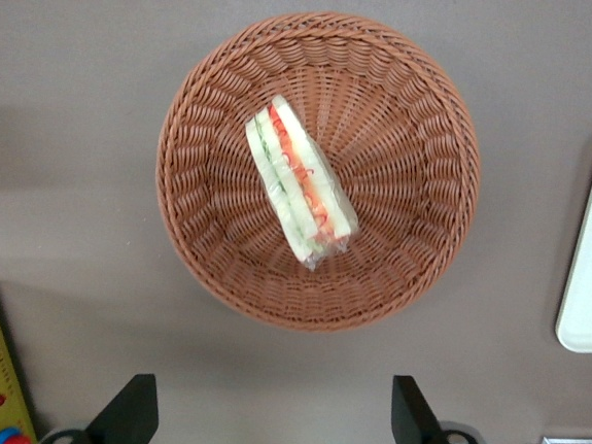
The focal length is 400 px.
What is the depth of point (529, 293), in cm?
45.6
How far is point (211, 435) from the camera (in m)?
0.555
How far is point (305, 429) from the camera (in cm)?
54.6
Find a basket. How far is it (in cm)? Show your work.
Pixel: (388, 118)
Endpoints: (157, 171), (479, 171)
Size in pixels = 479 - 157 = 322 px
Real size ≈ 28.6 cm
Distance = focal length × real size / size in pixels = 400 × 28.6 / 322 = 35.5 cm
